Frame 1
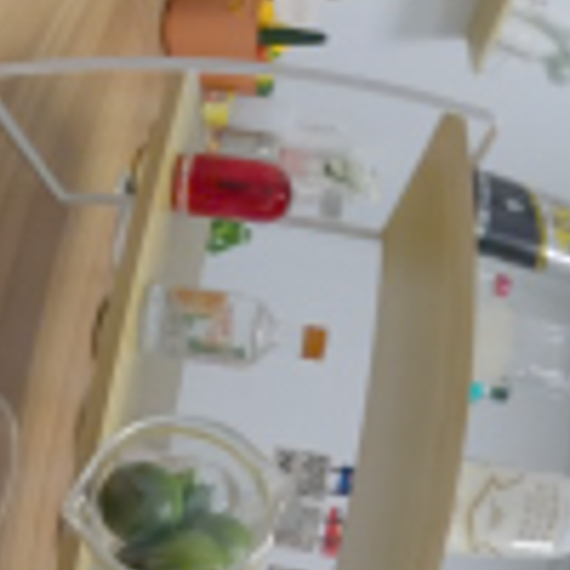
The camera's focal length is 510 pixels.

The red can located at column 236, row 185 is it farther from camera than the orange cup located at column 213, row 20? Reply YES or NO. NO
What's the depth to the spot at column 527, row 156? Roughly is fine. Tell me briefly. 55 inches.
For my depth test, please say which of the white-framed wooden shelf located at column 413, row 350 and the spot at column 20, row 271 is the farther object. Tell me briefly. Probably the spot at column 20, row 271.
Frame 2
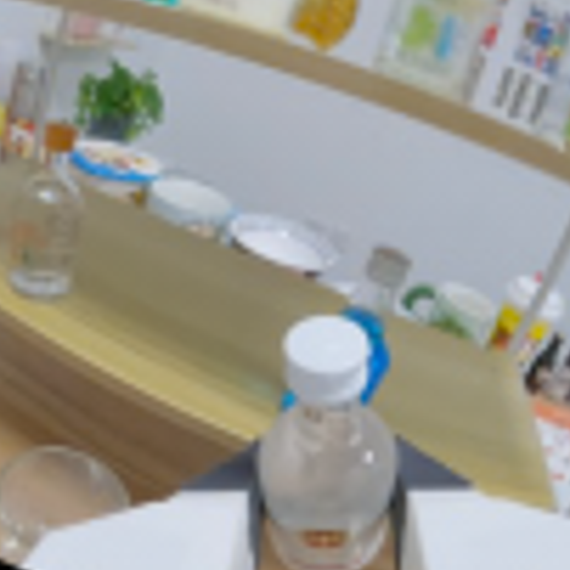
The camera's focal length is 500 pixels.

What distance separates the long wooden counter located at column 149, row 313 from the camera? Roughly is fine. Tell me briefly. 11 inches.
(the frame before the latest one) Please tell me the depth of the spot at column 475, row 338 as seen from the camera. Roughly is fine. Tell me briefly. That's 10 inches.
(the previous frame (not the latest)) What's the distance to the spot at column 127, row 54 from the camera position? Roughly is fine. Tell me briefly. The spot at column 127, row 54 sits about 23 inches away.
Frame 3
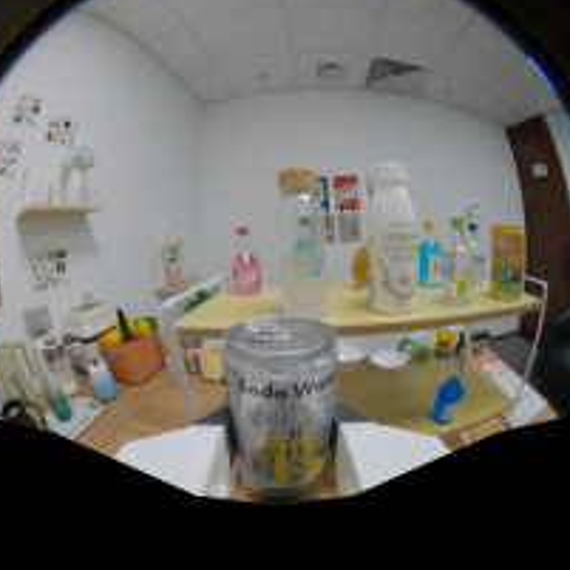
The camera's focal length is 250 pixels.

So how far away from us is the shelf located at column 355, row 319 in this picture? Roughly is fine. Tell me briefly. Its depth is about 9 inches.
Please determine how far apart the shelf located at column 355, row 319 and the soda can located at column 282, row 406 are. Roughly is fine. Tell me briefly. Looks like 6 inches.
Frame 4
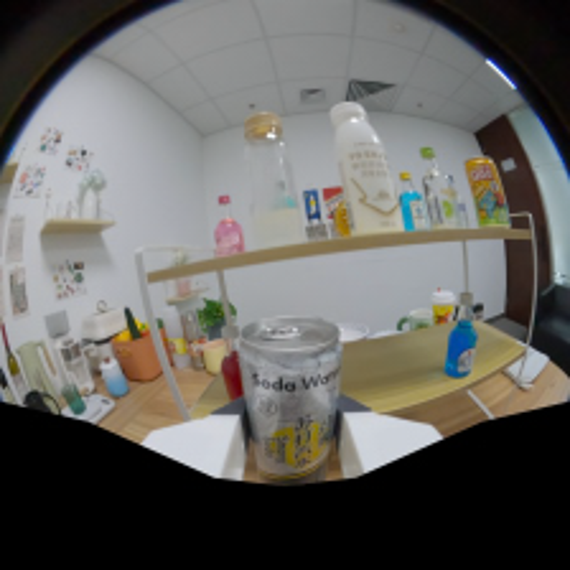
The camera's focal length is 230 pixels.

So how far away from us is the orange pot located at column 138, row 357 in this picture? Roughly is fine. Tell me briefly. About 22 inches.
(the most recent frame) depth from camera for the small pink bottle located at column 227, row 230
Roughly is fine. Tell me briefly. Estimated at 12 inches.
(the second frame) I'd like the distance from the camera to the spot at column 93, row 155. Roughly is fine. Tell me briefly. It's about 25 inches away.
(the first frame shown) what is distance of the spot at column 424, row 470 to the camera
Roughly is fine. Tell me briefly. I'd say 9 inches.
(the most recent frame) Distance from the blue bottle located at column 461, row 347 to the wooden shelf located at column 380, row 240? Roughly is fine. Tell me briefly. About 6 inches, straight-line.
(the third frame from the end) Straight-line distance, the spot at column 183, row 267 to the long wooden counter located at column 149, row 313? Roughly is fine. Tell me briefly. I'd say 3 inches.
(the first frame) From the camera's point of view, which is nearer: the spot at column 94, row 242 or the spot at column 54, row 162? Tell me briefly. The spot at column 54, row 162 is in front.
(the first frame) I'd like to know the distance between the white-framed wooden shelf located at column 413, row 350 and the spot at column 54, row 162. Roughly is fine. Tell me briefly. Straight line: 14 inches.
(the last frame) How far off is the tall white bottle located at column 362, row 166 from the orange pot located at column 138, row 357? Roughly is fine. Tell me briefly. It's about 29 inches.
